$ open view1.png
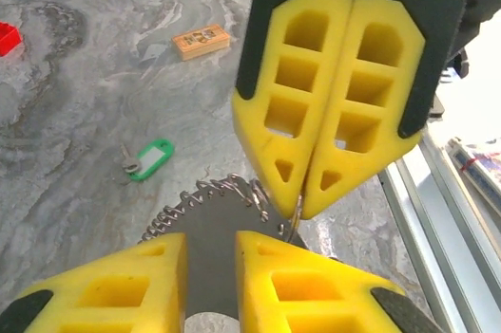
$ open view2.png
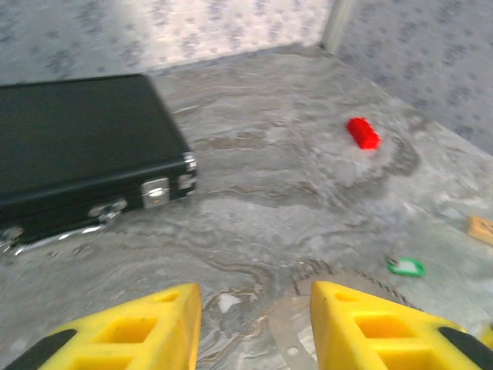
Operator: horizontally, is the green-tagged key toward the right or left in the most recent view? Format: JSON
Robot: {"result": "right"}
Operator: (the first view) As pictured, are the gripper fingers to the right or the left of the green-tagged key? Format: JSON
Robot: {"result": "right"}
